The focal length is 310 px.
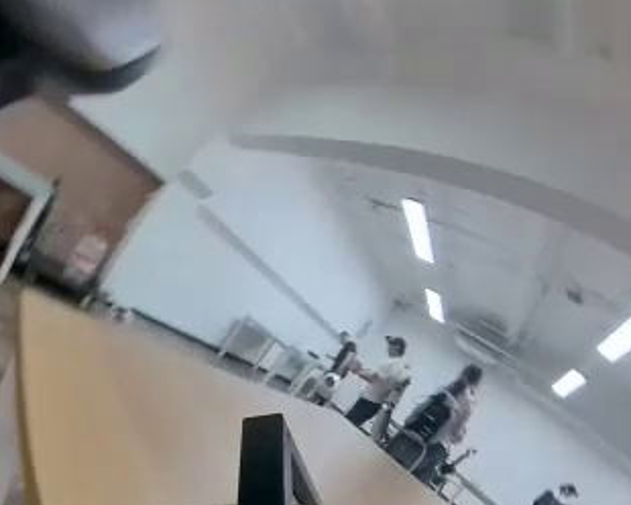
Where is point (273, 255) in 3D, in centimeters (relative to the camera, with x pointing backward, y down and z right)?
(-438.3, 3.1, -57.8)

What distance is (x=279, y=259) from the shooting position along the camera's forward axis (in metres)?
4.481

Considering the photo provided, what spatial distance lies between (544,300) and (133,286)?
17.520 ft

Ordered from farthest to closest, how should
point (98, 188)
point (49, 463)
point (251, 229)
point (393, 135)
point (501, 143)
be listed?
point (251, 229) → point (98, 188) → point (393, 135) → point (501, 143) → point (49, 463)

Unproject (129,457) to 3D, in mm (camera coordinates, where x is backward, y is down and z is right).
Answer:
(-202, 176, -168)

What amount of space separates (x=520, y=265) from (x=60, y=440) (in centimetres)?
472.8

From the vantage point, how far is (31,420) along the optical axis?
0.156 metres

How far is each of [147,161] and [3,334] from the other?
2.202 m

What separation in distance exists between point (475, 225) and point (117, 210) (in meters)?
4.166

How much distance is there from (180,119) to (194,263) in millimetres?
1612

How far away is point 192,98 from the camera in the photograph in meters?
3.010

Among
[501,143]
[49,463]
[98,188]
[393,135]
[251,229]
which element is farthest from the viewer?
[251,229]

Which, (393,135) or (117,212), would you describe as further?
(117,212)

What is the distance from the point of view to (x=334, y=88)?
8.741 feet

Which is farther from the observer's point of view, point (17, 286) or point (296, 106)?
point (296, 106)

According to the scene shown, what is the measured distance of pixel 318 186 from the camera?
4.475m

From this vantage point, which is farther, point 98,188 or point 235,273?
point 235,273

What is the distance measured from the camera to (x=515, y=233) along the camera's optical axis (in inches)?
140.30

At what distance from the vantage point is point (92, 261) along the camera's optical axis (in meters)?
2.490

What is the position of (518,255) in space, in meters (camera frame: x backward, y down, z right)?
(-3.788, -0.091, 2.579)

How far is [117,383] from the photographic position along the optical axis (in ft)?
0.989

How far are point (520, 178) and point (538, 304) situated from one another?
357.0cm

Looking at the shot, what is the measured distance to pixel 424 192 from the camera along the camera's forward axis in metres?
4.104
